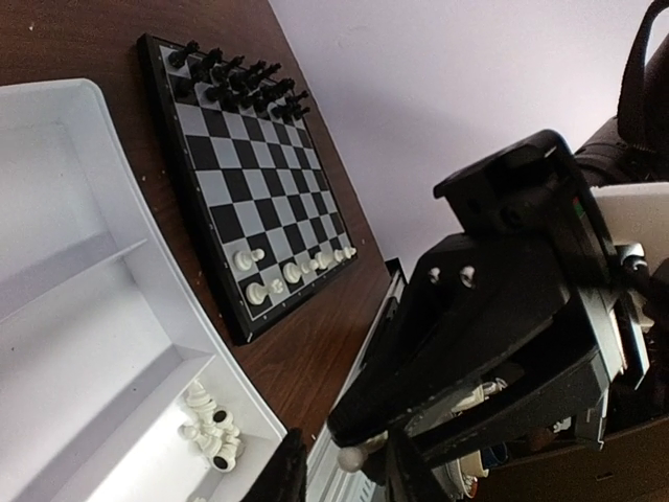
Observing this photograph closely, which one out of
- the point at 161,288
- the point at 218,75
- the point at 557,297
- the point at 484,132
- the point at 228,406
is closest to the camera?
the point at 557,297

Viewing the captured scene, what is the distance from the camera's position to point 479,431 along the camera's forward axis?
89 mm

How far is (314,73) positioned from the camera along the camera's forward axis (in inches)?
25.54

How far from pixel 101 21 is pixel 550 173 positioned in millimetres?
339

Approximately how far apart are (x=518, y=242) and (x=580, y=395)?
0.05m

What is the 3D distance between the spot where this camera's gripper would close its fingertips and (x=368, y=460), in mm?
12

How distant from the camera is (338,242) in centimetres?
46.4

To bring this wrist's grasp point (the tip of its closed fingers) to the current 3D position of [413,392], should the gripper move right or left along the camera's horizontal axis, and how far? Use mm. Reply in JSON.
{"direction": "right", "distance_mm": 17}

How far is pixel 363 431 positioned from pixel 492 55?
0.68m

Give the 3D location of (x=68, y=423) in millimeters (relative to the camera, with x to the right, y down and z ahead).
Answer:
(-138, 82, 127)

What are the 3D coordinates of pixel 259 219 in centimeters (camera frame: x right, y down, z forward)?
(-7.8, -3.9, 31.8)

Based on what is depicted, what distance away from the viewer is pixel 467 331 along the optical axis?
87 millimetres

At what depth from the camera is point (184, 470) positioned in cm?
17.7

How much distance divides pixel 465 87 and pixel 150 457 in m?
0.69

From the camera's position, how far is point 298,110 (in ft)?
1.51

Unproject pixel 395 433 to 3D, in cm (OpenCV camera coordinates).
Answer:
(1.4, 4.6, 8.6)

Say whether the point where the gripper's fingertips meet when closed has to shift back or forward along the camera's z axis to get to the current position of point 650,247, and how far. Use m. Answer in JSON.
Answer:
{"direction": "back", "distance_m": 0.018}

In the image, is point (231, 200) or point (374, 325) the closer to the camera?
point (231, 200)

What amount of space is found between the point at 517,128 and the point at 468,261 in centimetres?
60.4

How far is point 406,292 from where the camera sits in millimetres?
129

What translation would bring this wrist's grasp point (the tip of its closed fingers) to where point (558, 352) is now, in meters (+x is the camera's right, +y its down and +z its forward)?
(0.066, -0.024, 0.000)

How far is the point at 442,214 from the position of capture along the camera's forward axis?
0.68m

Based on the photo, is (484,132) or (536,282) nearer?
(536,282)

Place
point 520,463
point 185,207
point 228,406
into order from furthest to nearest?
point 520,463 > point 185,207 > point 228,406

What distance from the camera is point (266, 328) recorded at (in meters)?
0.28

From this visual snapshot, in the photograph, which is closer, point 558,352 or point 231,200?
point 558,352

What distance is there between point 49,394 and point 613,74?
858 millimetres
